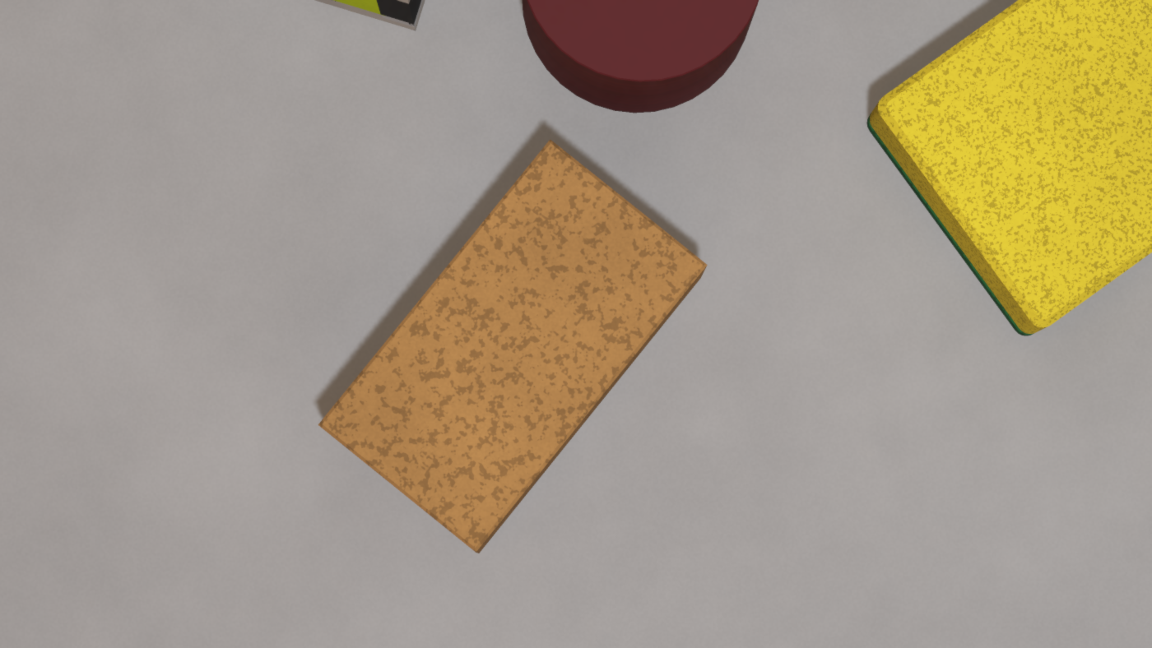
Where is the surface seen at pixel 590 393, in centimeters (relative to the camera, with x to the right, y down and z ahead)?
(0.4, 1.7, 77.2)

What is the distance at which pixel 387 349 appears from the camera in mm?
773

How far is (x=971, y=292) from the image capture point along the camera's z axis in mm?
812

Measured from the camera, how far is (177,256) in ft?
2.659

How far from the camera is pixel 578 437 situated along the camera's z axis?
808mm

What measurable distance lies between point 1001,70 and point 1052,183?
0.105 feet

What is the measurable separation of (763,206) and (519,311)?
0.262 feet

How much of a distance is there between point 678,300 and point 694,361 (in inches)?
1.50

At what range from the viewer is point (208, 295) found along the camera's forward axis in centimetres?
81.0

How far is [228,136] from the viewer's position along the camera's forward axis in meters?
0.813

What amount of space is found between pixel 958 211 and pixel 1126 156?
4.5 cm

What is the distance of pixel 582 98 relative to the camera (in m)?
0.814

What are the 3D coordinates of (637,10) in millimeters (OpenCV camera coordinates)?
(15, -78, 764)

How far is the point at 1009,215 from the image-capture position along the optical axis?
0.783 metres

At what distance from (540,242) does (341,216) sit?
0.065m

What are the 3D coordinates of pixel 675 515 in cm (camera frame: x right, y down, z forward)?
(2.6, 5.0, 80.6)

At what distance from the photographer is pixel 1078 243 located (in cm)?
78.2

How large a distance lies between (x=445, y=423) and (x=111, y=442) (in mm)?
96
